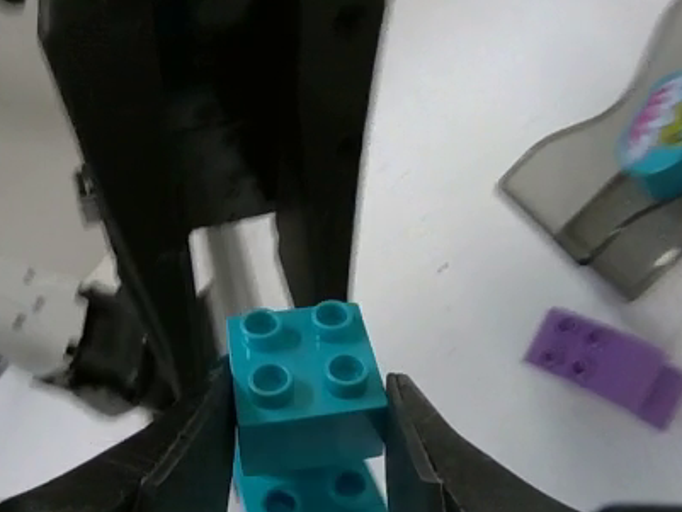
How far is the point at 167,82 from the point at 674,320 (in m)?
0.29

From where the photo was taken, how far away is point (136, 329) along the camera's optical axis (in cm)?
51.3

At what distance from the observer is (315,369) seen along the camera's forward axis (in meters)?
0.14

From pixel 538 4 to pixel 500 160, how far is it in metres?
0.13

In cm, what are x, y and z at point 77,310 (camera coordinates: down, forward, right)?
(4.0, 48.2, -19.2)

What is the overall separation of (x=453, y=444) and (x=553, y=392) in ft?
0.98

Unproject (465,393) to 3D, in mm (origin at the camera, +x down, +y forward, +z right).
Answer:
(86, 412, 77)

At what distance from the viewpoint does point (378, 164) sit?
1.841 ft

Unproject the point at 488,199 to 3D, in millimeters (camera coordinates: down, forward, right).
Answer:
(-38, 464, 102)

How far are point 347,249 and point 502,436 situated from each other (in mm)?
248

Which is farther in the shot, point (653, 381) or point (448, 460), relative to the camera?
point (653, 381)

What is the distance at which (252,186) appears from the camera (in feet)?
0.69

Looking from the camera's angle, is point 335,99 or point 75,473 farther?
point 335,99

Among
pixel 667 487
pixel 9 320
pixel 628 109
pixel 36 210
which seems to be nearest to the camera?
pixel 667 487

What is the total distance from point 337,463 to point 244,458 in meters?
0.03

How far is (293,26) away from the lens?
154 millimetres

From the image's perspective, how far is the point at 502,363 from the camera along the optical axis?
403 mm

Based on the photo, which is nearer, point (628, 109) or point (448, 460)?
point (448, 460)

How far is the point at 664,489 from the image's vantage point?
313 mm

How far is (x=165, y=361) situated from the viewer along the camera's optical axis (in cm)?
17.1

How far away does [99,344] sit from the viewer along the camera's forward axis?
48.6 centimetres

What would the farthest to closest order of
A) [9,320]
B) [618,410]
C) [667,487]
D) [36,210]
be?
[36,210], [9,320], [618,410], [667,487]

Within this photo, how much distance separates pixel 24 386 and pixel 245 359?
0.87 metres
